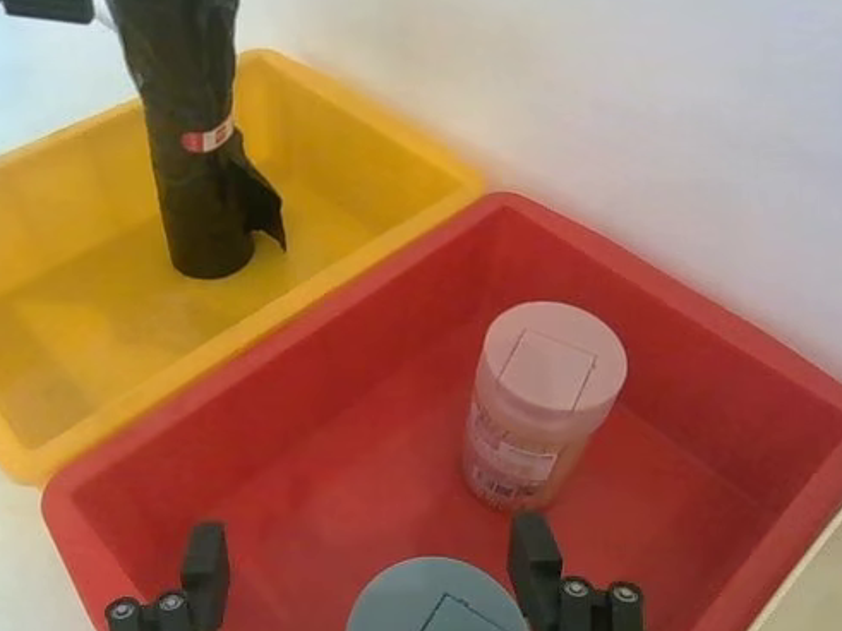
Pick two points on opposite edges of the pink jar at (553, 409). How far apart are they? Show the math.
Actual size: about 4.6 cm
Edge pixels: (472, 389), (602, 422)
Size in pixels = sqrt((602 - 472)^2 + (422 - 389)^2) = 134 px
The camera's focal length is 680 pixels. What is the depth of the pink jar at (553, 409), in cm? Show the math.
Depth = focal length * actual size / size in pixels = 680 * 4.6 / 134 = 23.3 cm
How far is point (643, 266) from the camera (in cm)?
28.3
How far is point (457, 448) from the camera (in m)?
0.303
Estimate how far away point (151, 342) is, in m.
0.343
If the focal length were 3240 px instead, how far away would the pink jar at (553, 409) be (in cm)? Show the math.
Depth = focal length * actual size / size in pixels = 3240 * 4.6 / 134 = 111.2 cm
